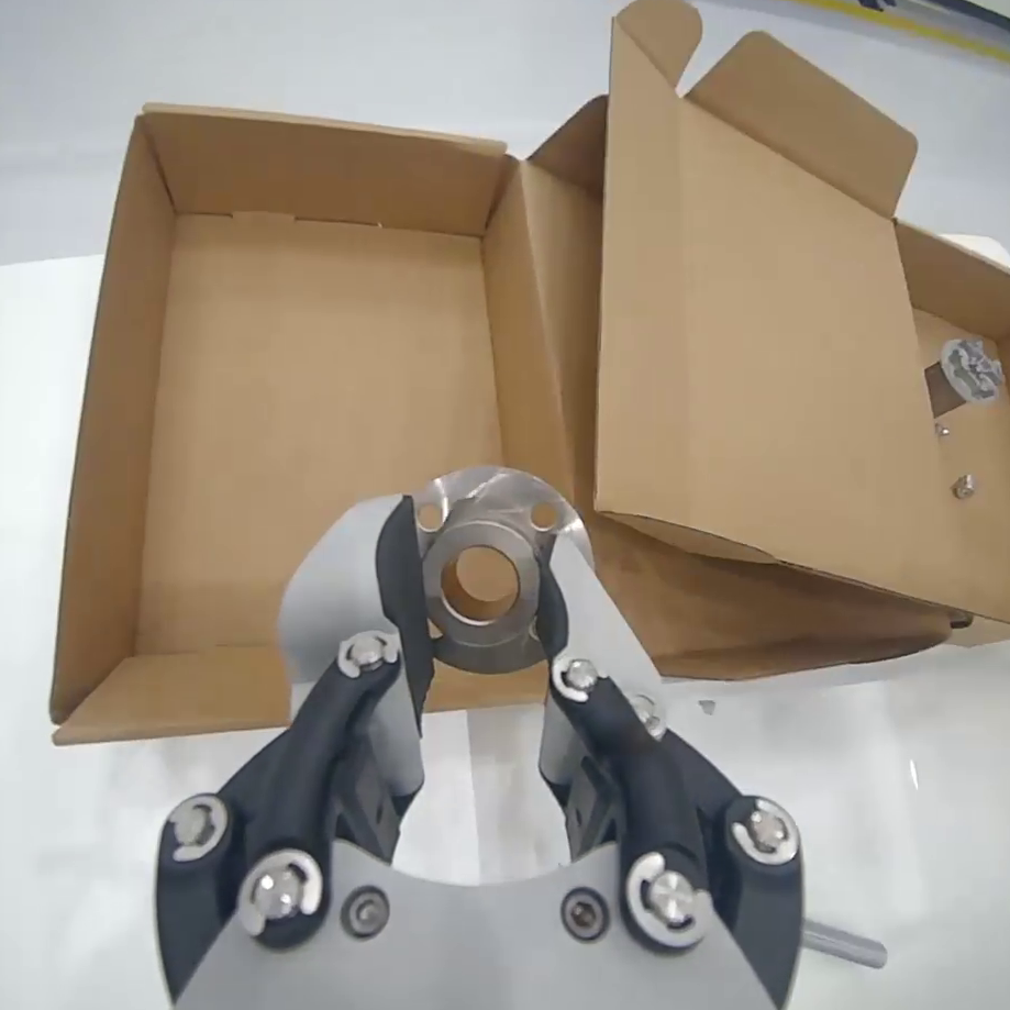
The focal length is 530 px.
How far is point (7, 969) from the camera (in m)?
0.228
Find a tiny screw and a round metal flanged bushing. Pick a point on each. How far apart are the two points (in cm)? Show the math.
Tiny screw: at (586, 912), depth ≈ 6.3 cm
Round metal flanged bushing: at (484, 506), depth ≈ 13.5 cm
Gap across the image ≈ 5.6 cm
Depth gap = 13.5 - 6.3 = 7.2 cm
Distance = √(gap across the image² + depth gap²) = √(5.6² + 7.2²) = 9.1 cm
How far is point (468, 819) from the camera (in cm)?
28.3
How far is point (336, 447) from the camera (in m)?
0.320
